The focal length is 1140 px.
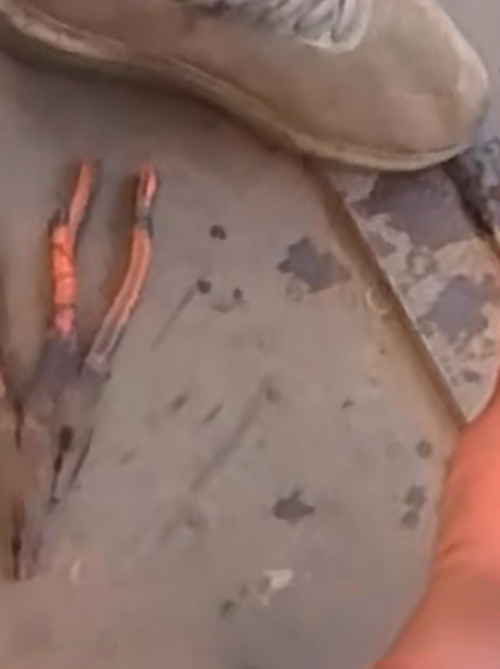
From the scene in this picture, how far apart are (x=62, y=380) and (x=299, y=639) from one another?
17.6 centimetres

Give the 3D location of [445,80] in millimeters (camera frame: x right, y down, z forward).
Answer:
(110, -144, 645)

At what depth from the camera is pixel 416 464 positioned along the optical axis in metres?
0.628

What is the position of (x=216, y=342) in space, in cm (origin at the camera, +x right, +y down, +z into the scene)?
(-1.9, 0.4, 63.8)

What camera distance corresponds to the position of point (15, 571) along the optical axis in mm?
560

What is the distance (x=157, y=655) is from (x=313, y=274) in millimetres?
228

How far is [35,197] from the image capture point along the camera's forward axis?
25.56 inches

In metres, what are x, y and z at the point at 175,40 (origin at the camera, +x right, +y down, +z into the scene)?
(-0.041, -0.161, 0.614)

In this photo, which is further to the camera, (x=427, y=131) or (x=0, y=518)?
(x=427, y=131)

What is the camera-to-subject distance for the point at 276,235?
0.667m

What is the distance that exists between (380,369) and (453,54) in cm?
18.5

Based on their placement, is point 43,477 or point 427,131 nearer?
point 43,477

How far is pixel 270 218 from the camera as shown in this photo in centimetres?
67.0

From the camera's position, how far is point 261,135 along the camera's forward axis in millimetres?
682

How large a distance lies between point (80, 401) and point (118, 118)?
0.605ft

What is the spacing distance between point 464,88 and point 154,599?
32.9 cm

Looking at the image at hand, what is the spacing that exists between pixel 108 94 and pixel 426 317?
0.763 ft

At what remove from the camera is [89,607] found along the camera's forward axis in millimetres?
571

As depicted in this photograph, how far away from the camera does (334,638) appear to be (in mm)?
588

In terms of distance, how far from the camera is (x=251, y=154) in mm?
680
